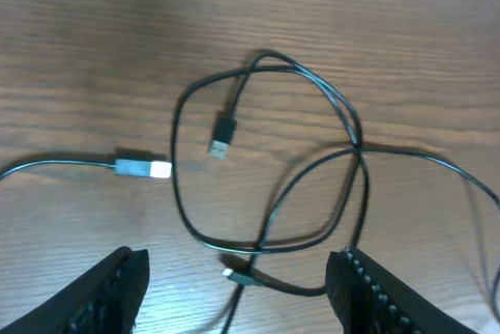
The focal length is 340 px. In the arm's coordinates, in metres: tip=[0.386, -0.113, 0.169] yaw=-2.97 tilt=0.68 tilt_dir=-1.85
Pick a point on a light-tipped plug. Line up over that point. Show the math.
Light-tipped plug: at (145, 169)
Spot straight below the gripper: (161, 222)
Error right in the picture: about -0.014 m
Error up in the picture: about 0.040 m
Picture right, in the arm's axes = (cos(yaw), sin(yaw)) = (cos(-2.97), sin(-2.97)) = (-0.985, -0.171)
Picture up, in the arm's axes = (-sin(yaw), cos(yaw)) = (0.171, -0.985)
Move = error right * picture right + error up * picture up = -0.014 * (-0.985, -0.171) + 0.040 * (0.171, -0.985) = (0.021, -0.037) m
Target = tip + move = (0.386, -0.113) + (0.021, -0.037) = (0.407, -0.150) m
Length of the move = sqrt(0.021^2 + (-0.037)^2) = 0.043 m
Lined up already (within 0.02 m)? 0.043 >= 0.02, so no
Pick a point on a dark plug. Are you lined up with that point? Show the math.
Dark plug: at (224, 137)
Spot straight below the gripper: (161, 222)
Error right in the picture: about 0.046 m
Error up in the picture: about 0.068 m
Picture right, in the arm's axes = (cos(yaw), sin(yaw)) = (cos(-2.97), sin(-2.97)) = (-0.985, -0.171)
Picture up, in the arm's axes = (-sin(yaw), cos(yaw)) = (0.171, -0.985)
Move = error right * picture right + error up * picture up = 0.046 * (-0.985, -0.171) + 0.068 * (0.171, -0.985) = (-0.034, -0.075) m
Target = tip + move = (0.386, -0.113) + (-0.034, -0.075) = (0.352, -0.188) m
Length of the move = sqrt((-0.034)^2 + (-0.075)^2) = 0.082 m
Lined up (within 0.02 m)? 0.082 >= 0.02, so no
